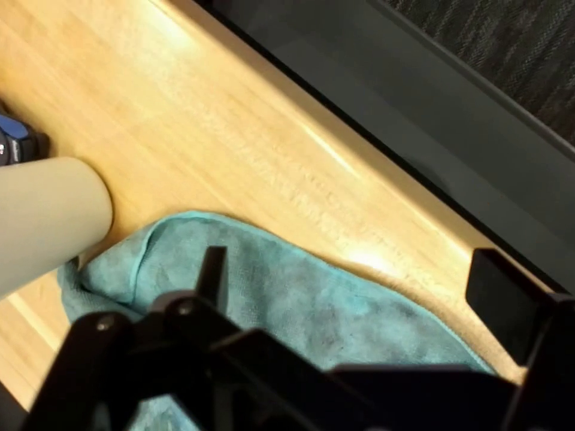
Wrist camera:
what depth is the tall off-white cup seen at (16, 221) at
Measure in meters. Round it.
0.29
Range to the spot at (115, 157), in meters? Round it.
0.36
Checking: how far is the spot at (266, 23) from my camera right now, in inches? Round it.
53
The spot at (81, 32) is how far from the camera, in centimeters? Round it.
33
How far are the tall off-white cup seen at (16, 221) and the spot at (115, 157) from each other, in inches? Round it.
4
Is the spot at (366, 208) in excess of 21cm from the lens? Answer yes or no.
Yes
